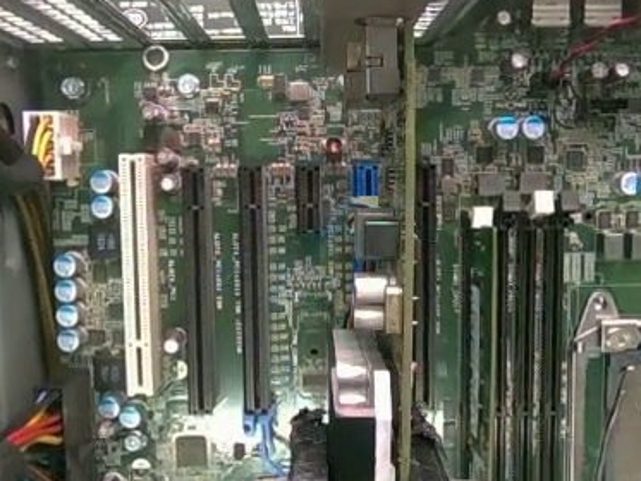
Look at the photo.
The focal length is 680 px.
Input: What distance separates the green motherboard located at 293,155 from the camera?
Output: Roughly 245 millimetres from the viewpoint.
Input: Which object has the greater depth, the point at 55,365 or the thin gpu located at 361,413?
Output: The point at 55,365.
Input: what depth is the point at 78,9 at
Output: It's about 186 millimetres away.
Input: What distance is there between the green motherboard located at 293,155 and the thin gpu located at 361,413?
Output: Estimated: 136 millimetres.
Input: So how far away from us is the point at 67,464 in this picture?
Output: Estimated at 230 millimetres.
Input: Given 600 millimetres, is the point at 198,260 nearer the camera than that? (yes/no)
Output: yes
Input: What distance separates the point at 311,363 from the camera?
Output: About 252 millimetres from the camera.
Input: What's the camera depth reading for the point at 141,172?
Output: The point at 141,172 sits about 232 millimetres away.
